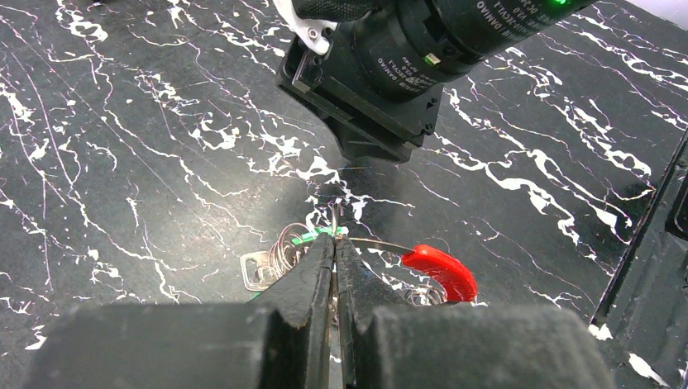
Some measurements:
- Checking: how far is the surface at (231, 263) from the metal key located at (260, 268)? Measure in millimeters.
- Approximately 22 mm
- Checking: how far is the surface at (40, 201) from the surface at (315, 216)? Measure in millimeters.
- Approximately 211 mm
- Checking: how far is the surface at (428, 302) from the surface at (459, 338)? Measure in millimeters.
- Approximately 246 mm
